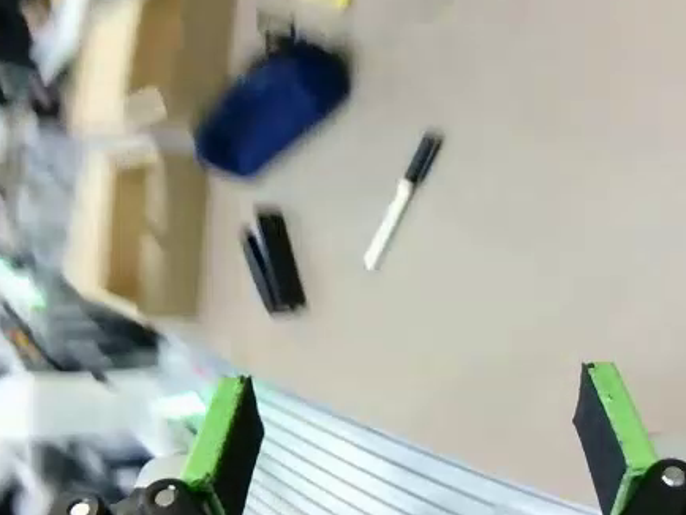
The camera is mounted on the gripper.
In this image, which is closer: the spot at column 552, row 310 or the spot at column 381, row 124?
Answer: spot at column 552, row 310
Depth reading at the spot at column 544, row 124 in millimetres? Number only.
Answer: 393
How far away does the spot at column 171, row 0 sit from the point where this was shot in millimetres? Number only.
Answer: 861
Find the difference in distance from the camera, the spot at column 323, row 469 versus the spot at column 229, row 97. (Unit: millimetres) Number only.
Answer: 218
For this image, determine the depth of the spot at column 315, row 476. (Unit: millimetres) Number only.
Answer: 801
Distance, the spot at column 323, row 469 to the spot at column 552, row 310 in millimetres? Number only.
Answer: 512
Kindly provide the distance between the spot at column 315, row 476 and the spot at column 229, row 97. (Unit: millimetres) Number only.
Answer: 540
